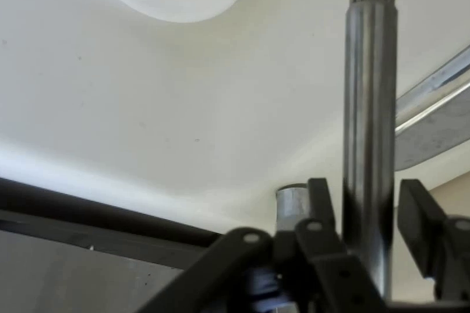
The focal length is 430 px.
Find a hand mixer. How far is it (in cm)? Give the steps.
Pixel: (370, 119)
Endpoints: (344, 121), (395, 121)
Size in pixels = 395 - 344 = 51 px
Physical size ~ 1.9 cm
Depth = focal length * physical size / size in pixels = 430 * 1.9 / 51 = 16.0 cm
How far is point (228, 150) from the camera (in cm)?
40.1
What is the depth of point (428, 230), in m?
0.136
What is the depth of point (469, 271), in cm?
9.8
